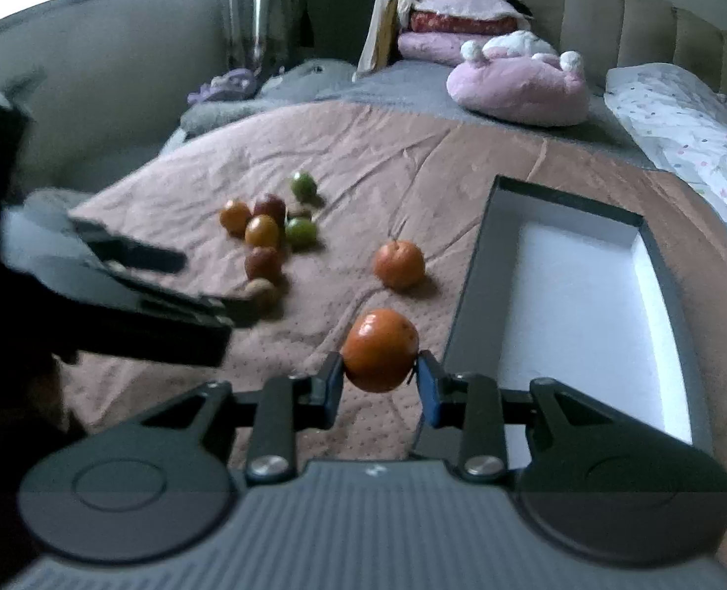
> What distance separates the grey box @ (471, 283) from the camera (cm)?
29.1 centimetres
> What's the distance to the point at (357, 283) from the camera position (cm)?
29.7 centimetres
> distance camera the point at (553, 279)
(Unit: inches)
11.6 inches
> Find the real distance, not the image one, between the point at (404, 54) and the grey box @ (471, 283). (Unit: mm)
1270 millimetres
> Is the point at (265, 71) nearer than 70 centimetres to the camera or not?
no
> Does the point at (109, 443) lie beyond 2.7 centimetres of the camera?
yes
